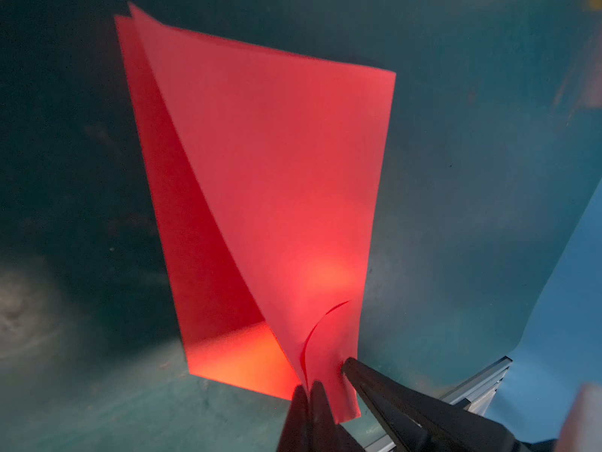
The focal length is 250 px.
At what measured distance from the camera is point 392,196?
0.137m

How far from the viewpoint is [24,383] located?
0.250 feet

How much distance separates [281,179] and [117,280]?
6.2cm

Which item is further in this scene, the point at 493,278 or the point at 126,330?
the point at 493,278

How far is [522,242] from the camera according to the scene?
0.934 ft

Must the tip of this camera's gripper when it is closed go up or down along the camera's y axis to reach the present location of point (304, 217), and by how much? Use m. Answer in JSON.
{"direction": "up", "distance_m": 0.059}

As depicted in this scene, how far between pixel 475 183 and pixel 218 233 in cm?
18.3

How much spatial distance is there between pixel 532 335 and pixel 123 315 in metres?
0.652

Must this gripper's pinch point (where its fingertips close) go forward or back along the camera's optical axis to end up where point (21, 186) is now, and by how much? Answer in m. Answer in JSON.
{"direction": "back", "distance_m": 0.027}

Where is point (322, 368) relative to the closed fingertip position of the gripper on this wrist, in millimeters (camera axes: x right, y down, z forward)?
(10, 20, 48)

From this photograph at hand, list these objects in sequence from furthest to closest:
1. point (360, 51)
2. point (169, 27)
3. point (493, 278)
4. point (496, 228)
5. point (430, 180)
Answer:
point (493, 278), point (496, 228), point (430, 180), point (360, 51), point (169, 27)

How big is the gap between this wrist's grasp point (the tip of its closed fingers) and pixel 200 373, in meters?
0.048

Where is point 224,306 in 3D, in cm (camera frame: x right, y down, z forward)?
(-3.0, 3.0, 10.0)

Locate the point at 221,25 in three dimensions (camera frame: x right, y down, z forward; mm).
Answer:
(-22, -53, 75)

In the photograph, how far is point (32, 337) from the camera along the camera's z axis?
0.074 metres

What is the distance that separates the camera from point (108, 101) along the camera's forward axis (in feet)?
0.221

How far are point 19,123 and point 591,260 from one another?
25.42 inches

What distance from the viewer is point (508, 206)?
8.96 inches

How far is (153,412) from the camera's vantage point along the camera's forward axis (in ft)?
0.335

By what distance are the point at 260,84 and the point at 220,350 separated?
9.6 cm

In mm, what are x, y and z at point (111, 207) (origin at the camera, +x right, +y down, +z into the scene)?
(-54, -5, 74)

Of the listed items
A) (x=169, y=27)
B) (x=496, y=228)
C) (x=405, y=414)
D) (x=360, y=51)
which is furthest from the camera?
(x=496, y=228)

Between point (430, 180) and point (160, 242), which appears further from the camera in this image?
point (430, 180)

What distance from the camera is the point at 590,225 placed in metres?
0.398

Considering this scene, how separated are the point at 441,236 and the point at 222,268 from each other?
156mm

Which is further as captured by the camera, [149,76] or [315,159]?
[315,159]

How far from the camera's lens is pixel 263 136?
87 mm
